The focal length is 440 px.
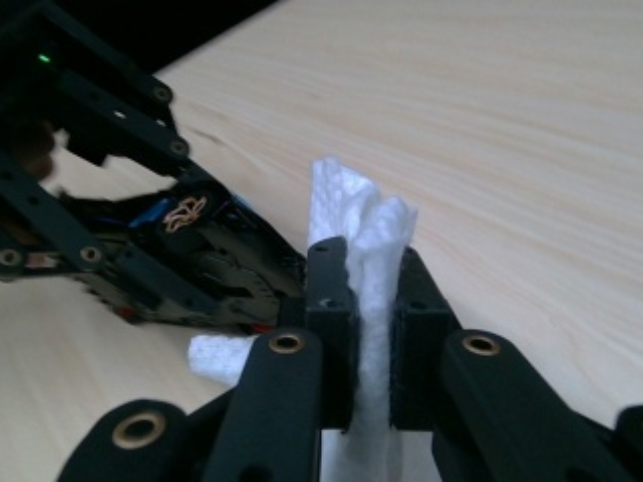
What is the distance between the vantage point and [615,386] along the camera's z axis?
0.490 feet

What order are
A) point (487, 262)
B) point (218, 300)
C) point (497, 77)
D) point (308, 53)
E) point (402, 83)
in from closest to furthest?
point (218, 300) → point (487, 262) → point (497, 77) → point (402, 83) → point (308, 53)

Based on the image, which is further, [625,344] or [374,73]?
[374,73]

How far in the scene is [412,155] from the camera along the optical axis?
26.5cm

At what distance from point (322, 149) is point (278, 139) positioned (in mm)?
42

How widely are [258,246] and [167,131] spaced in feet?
0.192

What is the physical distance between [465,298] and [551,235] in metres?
0.052

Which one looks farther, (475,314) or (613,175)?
(613,175)

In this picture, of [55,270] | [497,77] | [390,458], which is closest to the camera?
[390,458]

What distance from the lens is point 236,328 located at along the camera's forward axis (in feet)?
0.678

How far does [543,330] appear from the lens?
0.557ft

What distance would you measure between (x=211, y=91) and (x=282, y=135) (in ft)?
0.436

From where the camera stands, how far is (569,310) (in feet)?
0.566

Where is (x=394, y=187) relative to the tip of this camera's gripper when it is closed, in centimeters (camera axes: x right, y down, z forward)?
(3.4, -3.7, 13.6)

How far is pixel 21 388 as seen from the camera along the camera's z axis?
216 mm

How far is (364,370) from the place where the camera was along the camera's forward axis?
0.272 feet

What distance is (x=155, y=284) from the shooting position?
0.151 metres

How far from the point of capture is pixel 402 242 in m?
0.095

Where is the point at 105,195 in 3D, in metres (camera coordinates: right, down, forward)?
(-0.163, -0.034, 0.326)

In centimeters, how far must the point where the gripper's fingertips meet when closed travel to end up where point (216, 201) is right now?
5.9

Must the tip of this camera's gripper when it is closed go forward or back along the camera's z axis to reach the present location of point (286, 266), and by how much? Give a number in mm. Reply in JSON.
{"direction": "forward", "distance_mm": 45}

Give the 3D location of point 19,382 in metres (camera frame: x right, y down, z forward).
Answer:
(-0.154, 0.072, 0.219)

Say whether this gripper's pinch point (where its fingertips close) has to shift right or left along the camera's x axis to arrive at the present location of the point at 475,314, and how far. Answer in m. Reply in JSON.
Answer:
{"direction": "right", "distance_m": 0.056}

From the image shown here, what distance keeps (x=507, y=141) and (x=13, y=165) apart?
0.237 meters

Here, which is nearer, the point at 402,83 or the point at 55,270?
the point at 55,270

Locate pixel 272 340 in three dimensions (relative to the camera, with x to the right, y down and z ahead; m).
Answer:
(-0.008, 0.016, 0.071)

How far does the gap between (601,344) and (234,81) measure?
36.7cm
